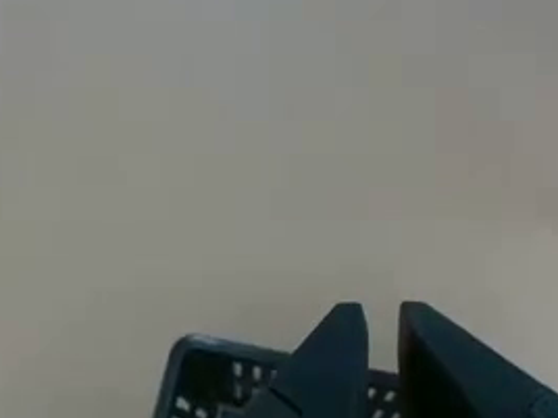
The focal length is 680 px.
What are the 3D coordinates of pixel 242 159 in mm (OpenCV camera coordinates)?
(-17, -24, 331)

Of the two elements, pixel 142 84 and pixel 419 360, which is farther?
pixel 142 84

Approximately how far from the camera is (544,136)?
1.110 feet

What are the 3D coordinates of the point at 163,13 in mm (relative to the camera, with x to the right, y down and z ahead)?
(-60, -104, 368)

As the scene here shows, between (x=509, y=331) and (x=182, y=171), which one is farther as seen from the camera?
(x=182, y=171)

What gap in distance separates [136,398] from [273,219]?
0.10 metres

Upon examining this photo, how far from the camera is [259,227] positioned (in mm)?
315

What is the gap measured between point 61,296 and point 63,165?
2.56 inches

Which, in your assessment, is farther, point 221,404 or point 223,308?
point 223,308

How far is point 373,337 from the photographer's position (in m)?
0.29

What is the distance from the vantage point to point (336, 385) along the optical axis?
2.91 inches

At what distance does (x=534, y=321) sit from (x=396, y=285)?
64 mm

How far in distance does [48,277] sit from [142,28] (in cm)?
14.1

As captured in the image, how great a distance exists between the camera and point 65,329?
0.29 m

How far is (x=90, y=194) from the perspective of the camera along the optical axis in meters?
0.32

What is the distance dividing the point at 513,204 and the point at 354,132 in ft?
0.28

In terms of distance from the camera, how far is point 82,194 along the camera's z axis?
322 millimetres

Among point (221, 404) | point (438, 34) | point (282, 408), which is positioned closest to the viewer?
point (282, 408)

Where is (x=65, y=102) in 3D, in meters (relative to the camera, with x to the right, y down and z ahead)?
(-0.104, -0.052, 0.343)

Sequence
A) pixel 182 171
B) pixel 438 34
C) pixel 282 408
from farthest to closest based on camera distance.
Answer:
pixel 438 34 > pixel 182 171 > pixel 282 408

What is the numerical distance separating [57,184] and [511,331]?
219 mm

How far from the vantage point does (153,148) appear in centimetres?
33.3

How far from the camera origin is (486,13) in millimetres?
372
